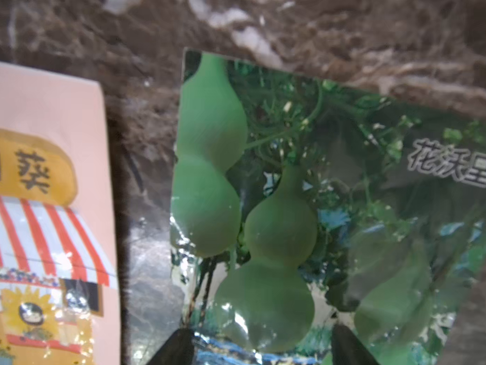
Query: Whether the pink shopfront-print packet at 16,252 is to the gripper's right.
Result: No.
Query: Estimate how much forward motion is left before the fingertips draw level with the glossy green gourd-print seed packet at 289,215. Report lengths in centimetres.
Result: 1 cm.
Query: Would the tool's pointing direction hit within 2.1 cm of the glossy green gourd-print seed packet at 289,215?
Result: No.
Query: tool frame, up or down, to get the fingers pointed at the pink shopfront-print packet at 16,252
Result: Up.
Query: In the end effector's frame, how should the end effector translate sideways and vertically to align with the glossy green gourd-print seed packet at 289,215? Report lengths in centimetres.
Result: 1 cm right; 5 cm up.
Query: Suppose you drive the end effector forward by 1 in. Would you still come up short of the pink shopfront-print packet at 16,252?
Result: No.
